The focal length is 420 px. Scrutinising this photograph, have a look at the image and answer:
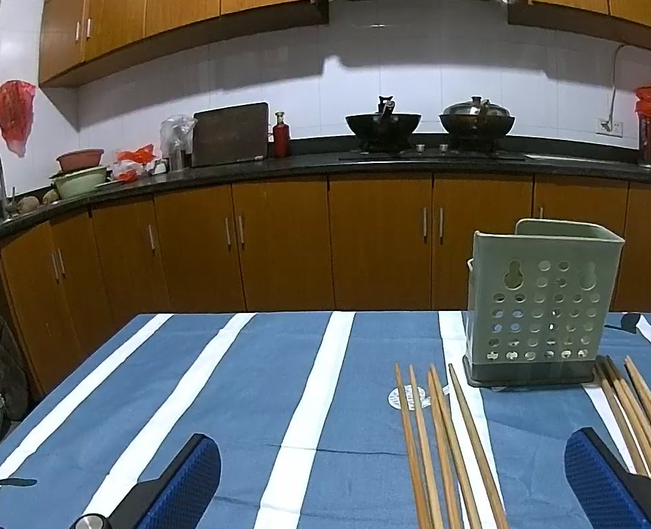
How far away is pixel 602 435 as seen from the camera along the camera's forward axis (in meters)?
0.253

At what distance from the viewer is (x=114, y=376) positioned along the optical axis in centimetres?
41.5

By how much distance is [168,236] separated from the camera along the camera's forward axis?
1.692m

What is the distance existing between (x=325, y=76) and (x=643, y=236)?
1.638 metres

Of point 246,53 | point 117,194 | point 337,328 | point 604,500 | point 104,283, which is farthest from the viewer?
point 246,53

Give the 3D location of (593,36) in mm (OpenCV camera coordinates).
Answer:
(1301, -1257, 1586)

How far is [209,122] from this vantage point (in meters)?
2.049

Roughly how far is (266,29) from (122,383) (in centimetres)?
197.1

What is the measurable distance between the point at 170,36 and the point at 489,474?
2147mm

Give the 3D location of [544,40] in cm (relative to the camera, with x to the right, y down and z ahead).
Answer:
(103.3, -118.5, 167.0)

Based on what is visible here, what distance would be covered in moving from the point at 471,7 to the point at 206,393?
2103mm

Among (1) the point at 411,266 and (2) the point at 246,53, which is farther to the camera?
(2) the point at 246,53

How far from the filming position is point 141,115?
2.157 metres

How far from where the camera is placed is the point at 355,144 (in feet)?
6.537

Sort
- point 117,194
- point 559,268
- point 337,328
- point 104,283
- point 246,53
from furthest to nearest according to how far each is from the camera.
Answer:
1. point 246,53
2. point 104,283
3. point 117,194
4. point 337,328
5. point 559,268

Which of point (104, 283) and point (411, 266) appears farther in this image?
point (104, 283)

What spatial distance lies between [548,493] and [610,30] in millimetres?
2163

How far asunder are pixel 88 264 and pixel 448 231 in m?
1.585

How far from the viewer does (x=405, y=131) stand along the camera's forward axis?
1.622m

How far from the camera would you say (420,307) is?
62.90 inches

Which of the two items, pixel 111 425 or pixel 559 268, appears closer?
pixel 559 268

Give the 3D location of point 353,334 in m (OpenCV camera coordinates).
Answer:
(0.031, 0.079, 0.469)

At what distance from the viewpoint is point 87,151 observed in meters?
2.006
